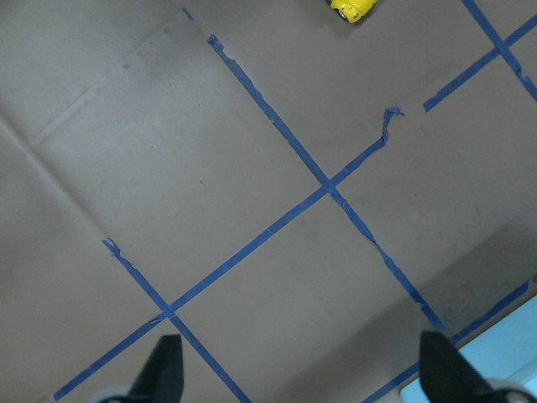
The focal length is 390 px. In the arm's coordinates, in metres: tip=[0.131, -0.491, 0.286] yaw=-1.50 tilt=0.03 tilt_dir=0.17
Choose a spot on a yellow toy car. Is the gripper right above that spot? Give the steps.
Yellow toy car: at (351, 13)
Going straight down, the gripper lands at: (282, 235)
Gap right in the picture ≈ 0.073 m
Gap up in the picture ≈ 0.237 m
Picture right, in the arm's axes = (cos(yaw), sin(yaw)) = (cos(-1.50), sin(-1.50)) = (0.071, -0.997)
Picture up, in the arm's axes = (-sin(yaw), cos(yaw)) = (0.997, 0.071)
Move = gap right · picture right + gap up · picture up = 0.073 · (0.071, -0.997) + 0.237 · (0.997, 0.071) = (0.241, -0.056) m
Target = tip + move = (0.131, -0.491) + (0.241, -0.056) = (0.372, -0.547) m
Distance to move = √(0.241² + (-0.056)²) = 0.247 m
Lined up (within 0.02 m)? 0.247 ≥ 0.02, so no
